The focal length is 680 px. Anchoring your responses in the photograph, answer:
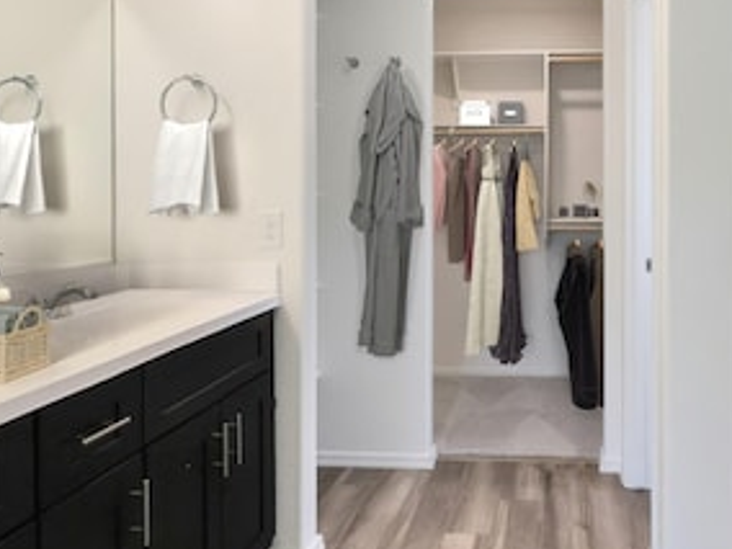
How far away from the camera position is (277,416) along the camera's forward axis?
2465 millimetres

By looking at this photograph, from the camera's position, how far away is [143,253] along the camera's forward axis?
2549 millimetres

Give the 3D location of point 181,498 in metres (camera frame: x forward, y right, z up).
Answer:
(1.92, -0.42, -0.54)

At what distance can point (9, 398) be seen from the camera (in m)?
1.37

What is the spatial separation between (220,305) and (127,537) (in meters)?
0.69

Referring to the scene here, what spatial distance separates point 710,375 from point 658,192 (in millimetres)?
565

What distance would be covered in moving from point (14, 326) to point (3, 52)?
1004 mm

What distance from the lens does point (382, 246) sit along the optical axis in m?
3.17

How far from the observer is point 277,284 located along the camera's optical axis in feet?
7.93

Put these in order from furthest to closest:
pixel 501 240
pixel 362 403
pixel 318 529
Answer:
pixel 501 240 > pixel 362 403 > pixel 318 529

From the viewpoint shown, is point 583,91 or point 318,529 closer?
point 318,529

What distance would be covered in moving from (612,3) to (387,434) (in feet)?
7.28

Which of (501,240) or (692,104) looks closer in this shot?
(692,104)

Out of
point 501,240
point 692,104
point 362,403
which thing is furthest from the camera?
point 501,240

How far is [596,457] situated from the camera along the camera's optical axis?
3.22 m

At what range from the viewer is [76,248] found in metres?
2.43

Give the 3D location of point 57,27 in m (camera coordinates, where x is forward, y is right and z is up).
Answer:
(2.31, -0.92, 0.79)

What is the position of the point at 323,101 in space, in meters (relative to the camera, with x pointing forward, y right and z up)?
(3.22, -0.17, 0.82)

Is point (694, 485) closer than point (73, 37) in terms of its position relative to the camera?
Yes

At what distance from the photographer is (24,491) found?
1423mm

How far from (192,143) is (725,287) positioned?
5.67ft

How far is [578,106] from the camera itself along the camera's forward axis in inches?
165

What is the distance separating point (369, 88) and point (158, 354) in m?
1.79
